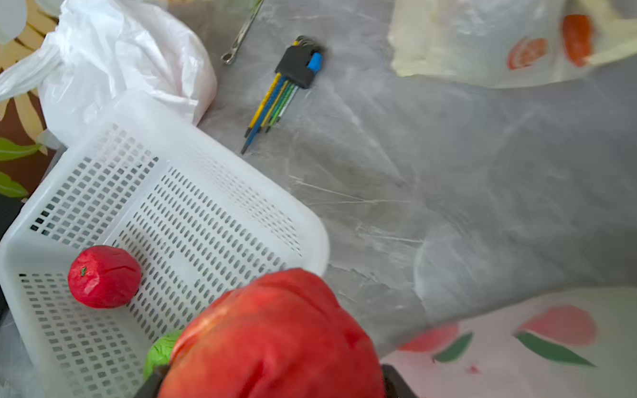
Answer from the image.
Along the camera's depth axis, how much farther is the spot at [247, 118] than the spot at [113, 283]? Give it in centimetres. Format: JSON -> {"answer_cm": 11.0}
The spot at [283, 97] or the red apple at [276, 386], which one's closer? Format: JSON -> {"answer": "red apple at [276, 386]"}
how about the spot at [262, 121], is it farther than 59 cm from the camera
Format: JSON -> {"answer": false}
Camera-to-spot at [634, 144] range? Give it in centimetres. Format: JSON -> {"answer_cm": 33.3}
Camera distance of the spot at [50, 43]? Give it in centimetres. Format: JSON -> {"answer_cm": 37.0}
